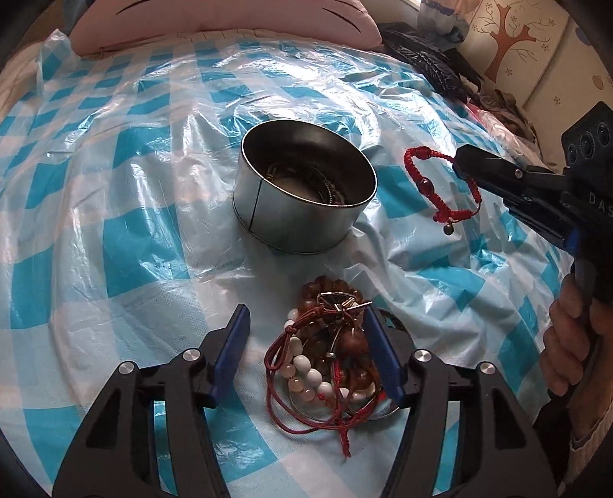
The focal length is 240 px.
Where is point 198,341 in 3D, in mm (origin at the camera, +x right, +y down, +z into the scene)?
(-54, 47, 106)

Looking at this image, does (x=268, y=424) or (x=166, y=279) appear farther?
(x=166, y=279)

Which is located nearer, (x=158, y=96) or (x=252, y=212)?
(x=252, y=212)

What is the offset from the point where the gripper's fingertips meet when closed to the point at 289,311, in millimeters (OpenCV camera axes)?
(-8, 1, 6)

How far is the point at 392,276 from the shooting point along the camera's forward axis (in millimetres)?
170

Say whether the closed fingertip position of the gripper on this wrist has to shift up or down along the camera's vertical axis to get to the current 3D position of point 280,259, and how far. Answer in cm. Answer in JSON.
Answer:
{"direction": "up", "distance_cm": 2.8}

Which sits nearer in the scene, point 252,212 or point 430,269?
point 252,212

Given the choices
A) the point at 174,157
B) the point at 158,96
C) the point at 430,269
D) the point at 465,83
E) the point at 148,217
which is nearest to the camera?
the point at 148,217

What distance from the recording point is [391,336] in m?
0.09

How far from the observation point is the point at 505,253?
240 millimetres

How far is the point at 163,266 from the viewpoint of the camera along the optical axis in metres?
0.12

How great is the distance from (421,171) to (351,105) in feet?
0.46

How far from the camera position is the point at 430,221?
20.8cm

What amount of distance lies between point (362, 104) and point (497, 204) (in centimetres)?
24.4

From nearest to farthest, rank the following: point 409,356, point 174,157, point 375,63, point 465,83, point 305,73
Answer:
1. point 409,356
2. point 174,157
3. point 305,73
4. point 375,63
5. point 465,83

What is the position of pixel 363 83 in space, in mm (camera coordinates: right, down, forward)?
(137, -388, 439)

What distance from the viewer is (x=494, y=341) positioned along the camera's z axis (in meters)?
0.14

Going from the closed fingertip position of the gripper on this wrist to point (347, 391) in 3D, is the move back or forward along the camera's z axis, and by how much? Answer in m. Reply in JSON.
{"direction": "back", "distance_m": 0.023}

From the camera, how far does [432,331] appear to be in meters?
0.14

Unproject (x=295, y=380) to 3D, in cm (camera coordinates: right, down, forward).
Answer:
(-0.4, 6.6, 10.6)

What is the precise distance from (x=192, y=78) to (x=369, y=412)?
1.520ft

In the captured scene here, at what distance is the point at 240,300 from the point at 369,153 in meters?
0.19

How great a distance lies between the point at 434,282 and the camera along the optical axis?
0.17 m

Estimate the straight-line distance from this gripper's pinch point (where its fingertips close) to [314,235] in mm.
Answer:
49

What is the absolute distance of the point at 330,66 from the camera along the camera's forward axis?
0.45m

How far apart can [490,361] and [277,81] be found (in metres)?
0.45

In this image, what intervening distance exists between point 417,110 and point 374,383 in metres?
0.48
